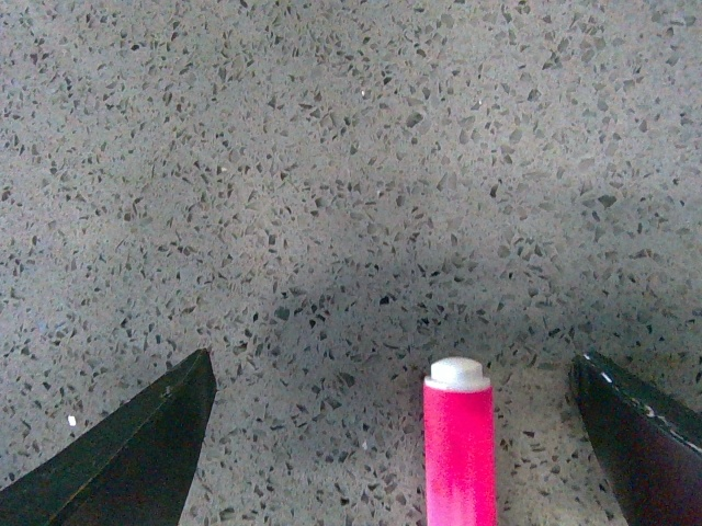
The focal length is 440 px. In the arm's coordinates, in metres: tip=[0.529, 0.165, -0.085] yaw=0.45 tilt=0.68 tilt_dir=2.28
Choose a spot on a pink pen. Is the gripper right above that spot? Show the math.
Pink pen: at (460, 449)
Spot straight below the gripper: (387, 365)
Offset right in the image ≈ 0.016 m
Offset up in the image ≈ -0.015 m
Image right, in the arm's axes = (cos(yaw), sin(yaw)) = (cos(0.45), sin(0.45)) = (0.900, 0.435)
Image up, in the arm's axes = (-sin(yaw), cos(yaw)) = (-0.435, 0.900)
Move = offset right × image right + offset up × image up = 0.016 × (0.900, 0.435) + (-0.015) × (-0.435, 0.900) = (0.021, -0.007) m
New position = tip + move = (0.529, 0.165) + (0.021, -0.007) = (0.550, 0.158) m
Length of the move = √(0.021² + (-0.007)²) = 0.022 m
Lined up (within 0.02 m)? 0.022 ≥ 0.02, so no
